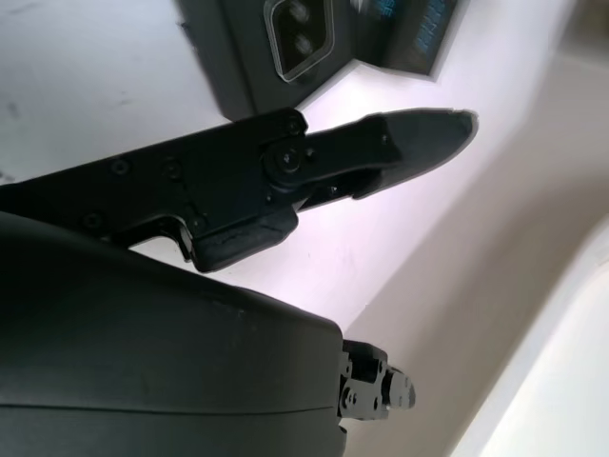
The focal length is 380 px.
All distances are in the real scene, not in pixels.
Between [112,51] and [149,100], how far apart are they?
2.8 cm

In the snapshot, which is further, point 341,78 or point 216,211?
point 341,78

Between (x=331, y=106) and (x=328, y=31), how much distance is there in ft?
0.318

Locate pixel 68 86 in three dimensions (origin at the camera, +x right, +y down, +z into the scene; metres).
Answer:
(-0.107, -0.063, 0.163)

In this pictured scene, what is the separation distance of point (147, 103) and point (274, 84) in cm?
6.7

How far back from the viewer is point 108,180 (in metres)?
0.072

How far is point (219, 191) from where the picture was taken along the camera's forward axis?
82 millimetres

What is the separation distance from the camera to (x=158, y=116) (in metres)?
0.199

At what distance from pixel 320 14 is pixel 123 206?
0.579 ft

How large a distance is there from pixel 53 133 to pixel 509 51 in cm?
63.5

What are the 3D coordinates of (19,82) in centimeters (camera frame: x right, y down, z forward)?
(-11.8, -5.9, 14.9)

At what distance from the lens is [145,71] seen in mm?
183

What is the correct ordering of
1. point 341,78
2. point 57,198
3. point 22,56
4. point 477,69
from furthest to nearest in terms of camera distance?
point 477,69, point 341,78, point 22,56, point 57,198

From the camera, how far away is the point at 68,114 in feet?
0.549

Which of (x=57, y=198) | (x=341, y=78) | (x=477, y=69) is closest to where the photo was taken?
(x=57, y=198)

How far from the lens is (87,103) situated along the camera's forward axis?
0.561 ft

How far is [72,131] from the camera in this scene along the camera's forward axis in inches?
6.77

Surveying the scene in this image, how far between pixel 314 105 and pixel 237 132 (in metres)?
0.223

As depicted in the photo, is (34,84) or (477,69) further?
(477,69)

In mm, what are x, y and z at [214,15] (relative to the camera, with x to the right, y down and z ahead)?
(-43, -94, 163)

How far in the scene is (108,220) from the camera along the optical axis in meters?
0.072

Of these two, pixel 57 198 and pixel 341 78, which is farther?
pixel 341 78

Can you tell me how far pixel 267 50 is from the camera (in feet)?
0.611
